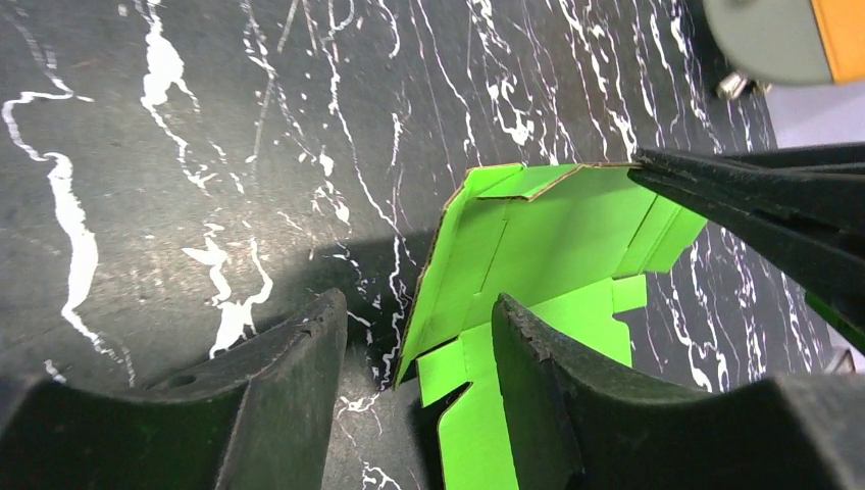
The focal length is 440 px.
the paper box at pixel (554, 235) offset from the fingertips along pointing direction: 4 centimeters.
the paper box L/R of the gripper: Right.
